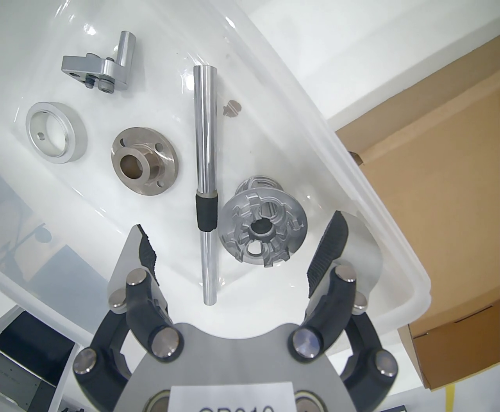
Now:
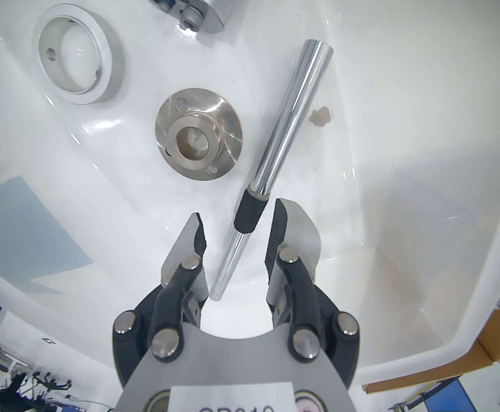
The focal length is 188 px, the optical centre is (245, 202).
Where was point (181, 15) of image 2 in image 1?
[98, 87]
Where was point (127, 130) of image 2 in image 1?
[99, 172]
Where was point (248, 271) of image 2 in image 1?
[232, 271]
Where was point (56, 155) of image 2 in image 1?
[61, 205]
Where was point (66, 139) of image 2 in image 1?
[64, 191]
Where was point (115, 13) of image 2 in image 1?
[70, 99]
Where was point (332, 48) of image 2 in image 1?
[208, 65]
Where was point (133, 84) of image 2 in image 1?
[93, 140]
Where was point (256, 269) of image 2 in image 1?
[239, 267]
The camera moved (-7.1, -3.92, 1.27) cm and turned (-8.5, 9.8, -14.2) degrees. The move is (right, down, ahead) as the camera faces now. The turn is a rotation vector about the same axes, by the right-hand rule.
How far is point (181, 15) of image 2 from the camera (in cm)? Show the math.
Match in image 1: (98, 87)
Lens distortion: too large to triangulate
Estimated depth ≈ 8.8 cm
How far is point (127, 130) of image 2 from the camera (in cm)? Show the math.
Match in image 1: (99, 172)
Lens distortion: small
With the camera's turn undone = (99, 172) rotated by (8.5, -9.8, 14.2) degrees = (48, 86)
Disparity in x = 48 - 127 = -79 px
Pixels from centre = 48 - 245 = -197 px
Depth = (focal length * move right - pixels from centre * move ahead) / disparity = (188 * (-7.1) - (-197) * 1.27) / (-79) = (-1334.8 - (-250.19)) / (-79) = -1084.61 / (-79) = 13.7 cm
